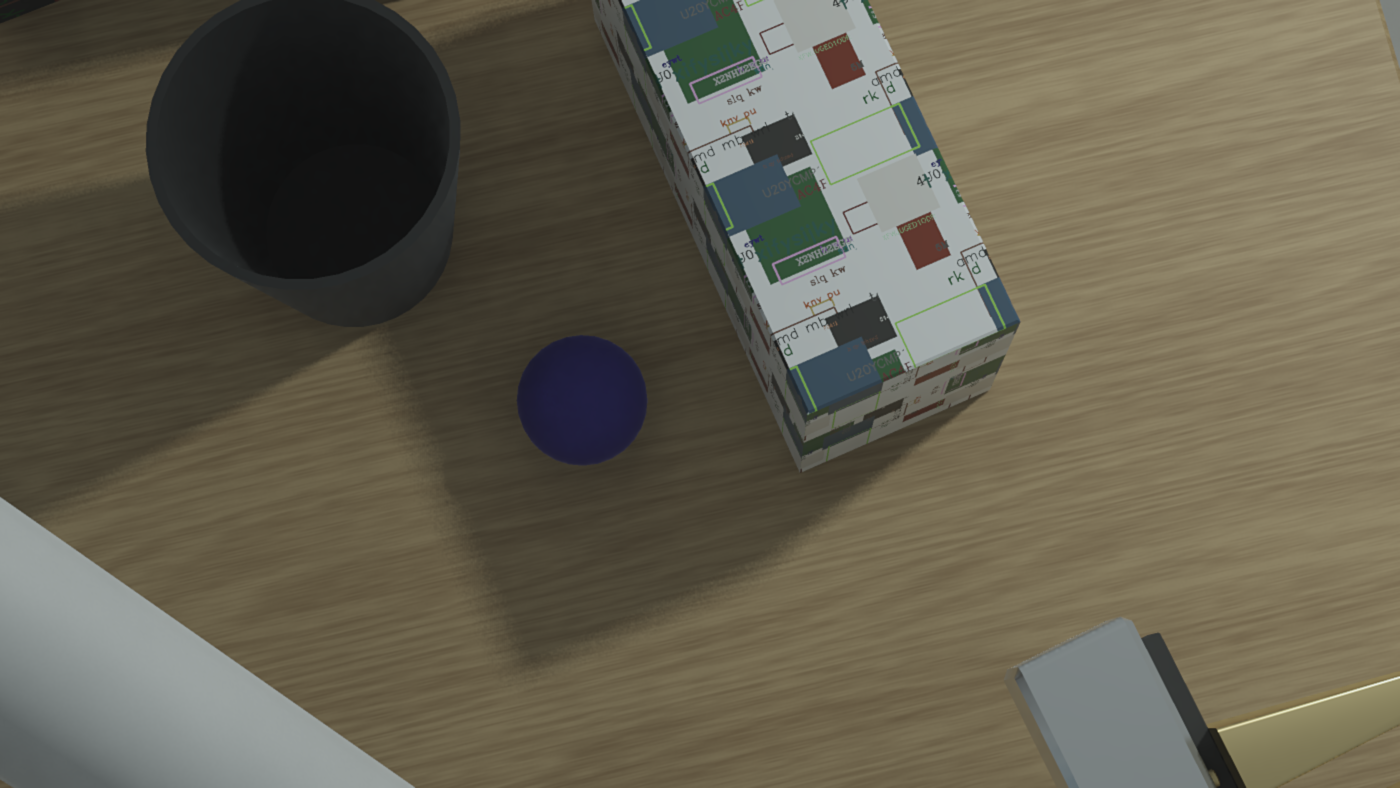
the ball near (582, 400) to the point at (97, 774) straight line:
26.5 centimeters
closer one (the point at (97, 774), the point at (311, 123)):
the point at (97, 774)
the cup near (311, 155) camera range:
87.8 centimeters
closer one (the point at (126, 603), the point at (790, 430)):
the point at (126, 603)
the ball near (582, 400) z-depth:
82.6 centimeters
the point at (727, 107) to the cup near (311, 155) dist:
16.3 centimeters
Euclidean distance the point at (737, 205) to the point at (126, 603):
24.3 centimeters
